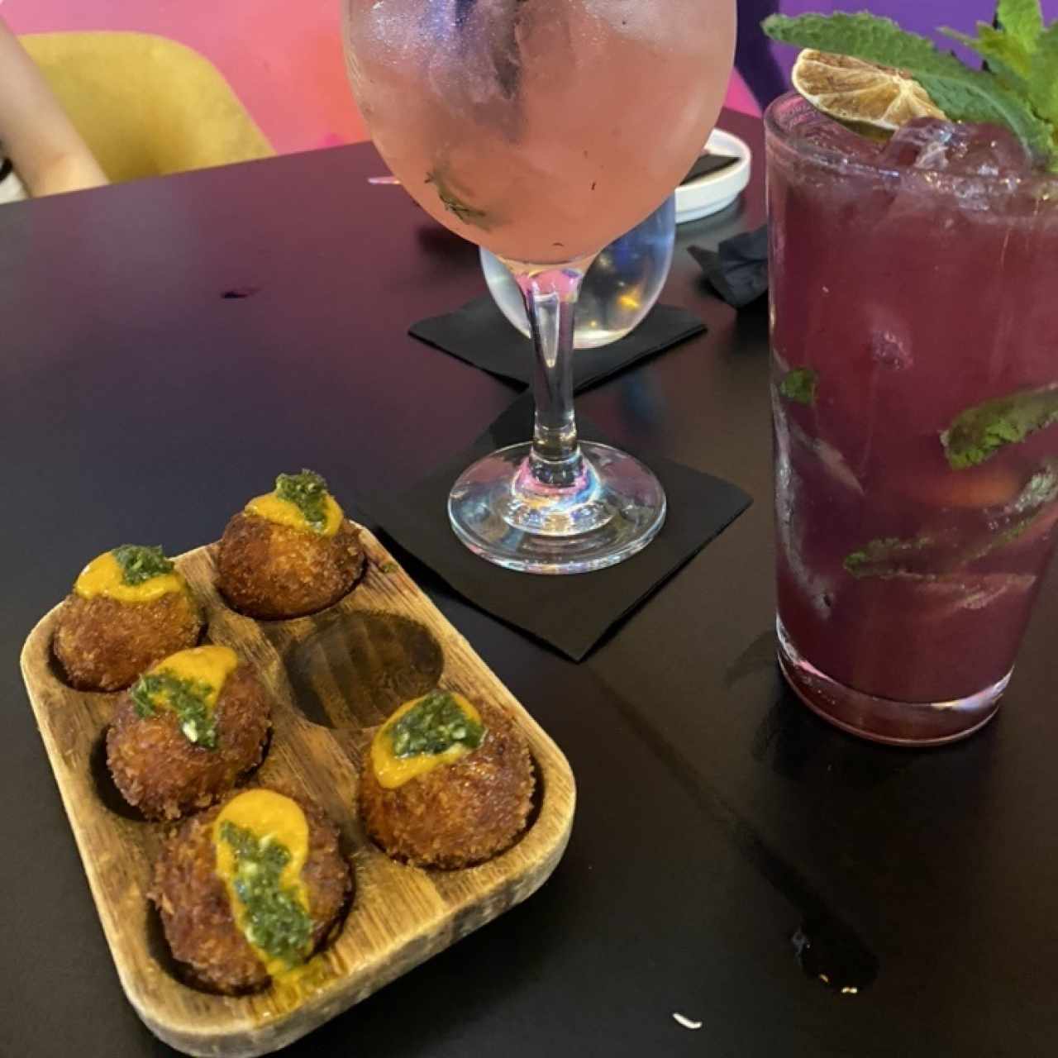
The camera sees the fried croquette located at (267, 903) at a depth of 40.0 centimeters.
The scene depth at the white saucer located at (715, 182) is 76.1 centimeters.
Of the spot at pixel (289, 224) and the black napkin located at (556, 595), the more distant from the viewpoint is the spot at pixel (289, 224).
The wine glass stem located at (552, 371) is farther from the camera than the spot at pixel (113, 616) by 8.5 centimeters.
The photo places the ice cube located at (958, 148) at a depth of 40.7 centimeters.
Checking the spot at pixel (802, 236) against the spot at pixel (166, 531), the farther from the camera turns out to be the spot at pixel (166, 531).
